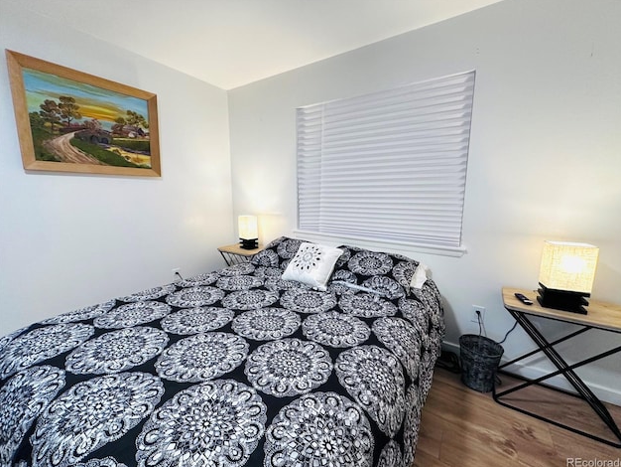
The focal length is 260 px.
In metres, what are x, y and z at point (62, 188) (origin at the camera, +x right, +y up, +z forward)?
(-1.94, 0.35, 2.04)

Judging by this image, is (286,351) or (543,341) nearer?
(286,351)

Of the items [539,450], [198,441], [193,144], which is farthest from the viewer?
[193,144]

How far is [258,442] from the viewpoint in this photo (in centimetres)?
69

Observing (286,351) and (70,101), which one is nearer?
(286,351)

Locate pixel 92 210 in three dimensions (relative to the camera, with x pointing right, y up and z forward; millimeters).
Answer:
(-1838, 197, 2206)

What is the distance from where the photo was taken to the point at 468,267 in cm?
196

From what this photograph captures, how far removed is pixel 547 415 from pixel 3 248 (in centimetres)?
370

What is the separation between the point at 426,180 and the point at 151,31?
248 cm

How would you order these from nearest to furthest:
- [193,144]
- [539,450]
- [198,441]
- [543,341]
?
[198,441] < [539,450] < [543,341] < [193,144]

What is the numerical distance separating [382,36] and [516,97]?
1106 millimetres

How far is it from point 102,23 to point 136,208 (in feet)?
4.72

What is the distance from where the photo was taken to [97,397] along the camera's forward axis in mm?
841

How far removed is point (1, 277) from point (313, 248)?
7.29 feet

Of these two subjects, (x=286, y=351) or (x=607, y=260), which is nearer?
(x=286, y=351)

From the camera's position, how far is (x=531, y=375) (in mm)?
1809

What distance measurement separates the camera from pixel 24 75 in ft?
5.91

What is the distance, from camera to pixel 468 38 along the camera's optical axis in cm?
179

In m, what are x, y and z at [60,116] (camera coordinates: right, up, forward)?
(-1.89, 0.88, 1.97)

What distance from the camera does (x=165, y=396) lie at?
84 cm

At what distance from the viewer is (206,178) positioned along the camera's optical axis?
10.0ft

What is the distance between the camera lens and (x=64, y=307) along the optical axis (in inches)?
84.1

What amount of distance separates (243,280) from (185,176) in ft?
5.06
